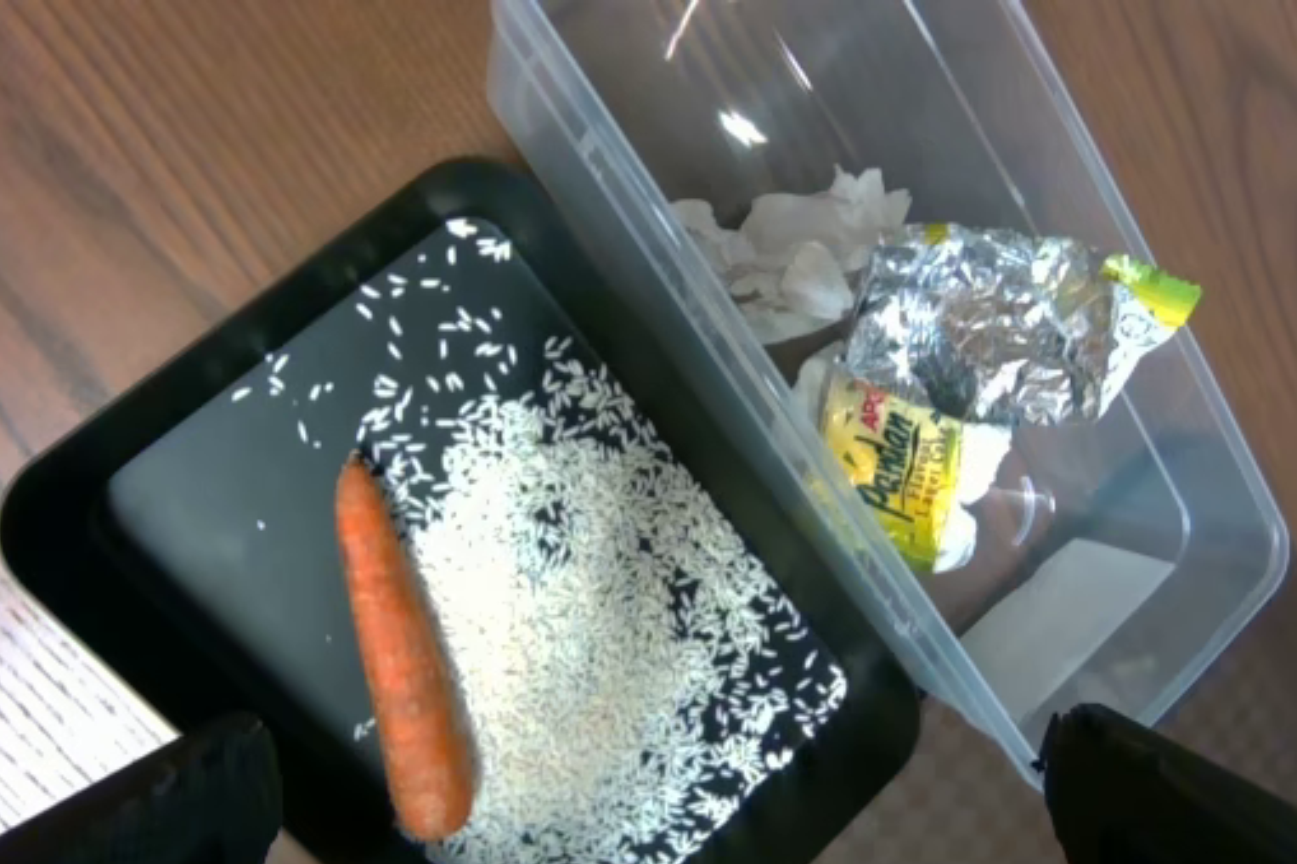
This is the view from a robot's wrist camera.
Operator: Is the carrot neither left of the centre nor in the exact middle of the photo?
Robot: no
Operator: Pulling the carrot to centre it in the picture: is the leading edge its left or right side?
Robot: right
